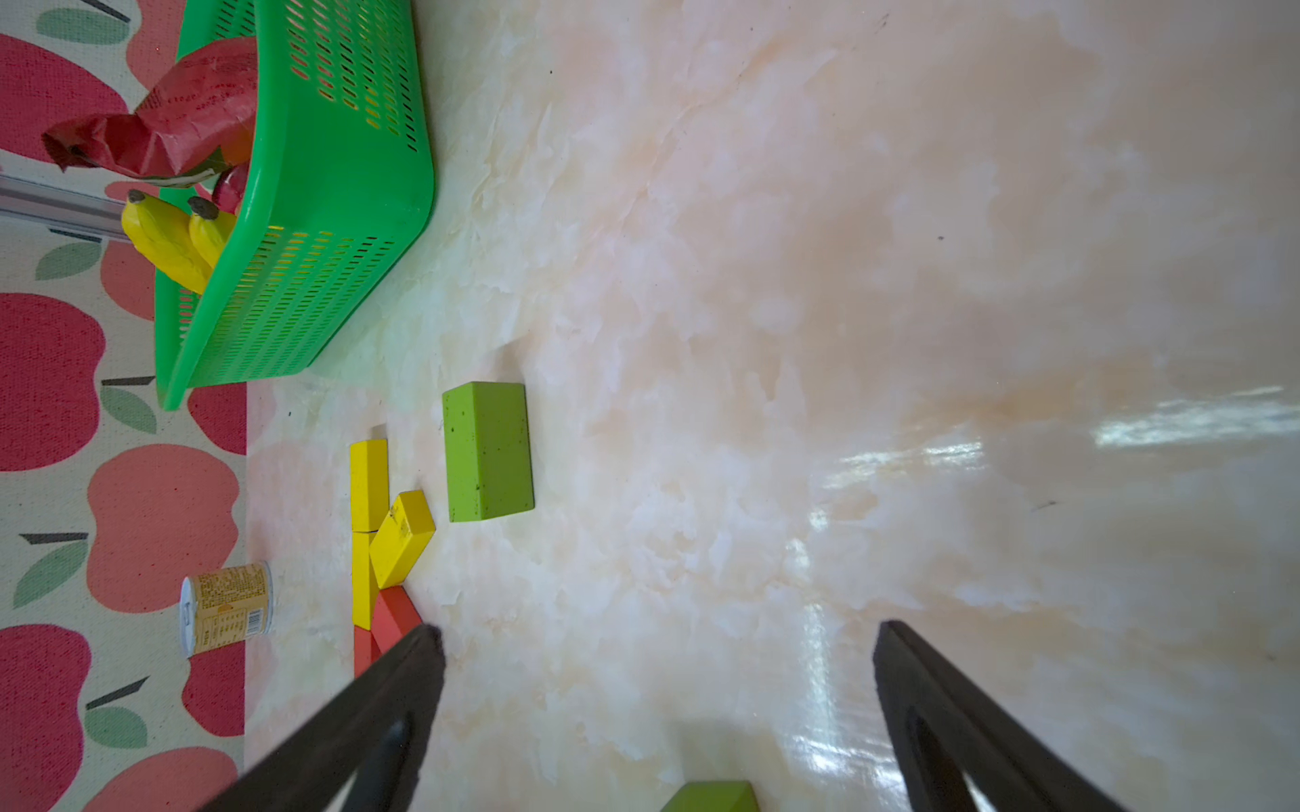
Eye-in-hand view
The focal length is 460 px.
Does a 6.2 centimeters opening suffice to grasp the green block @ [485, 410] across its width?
yes
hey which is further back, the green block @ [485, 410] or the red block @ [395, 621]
the red block
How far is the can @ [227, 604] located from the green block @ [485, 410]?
about 47.7 centimeters
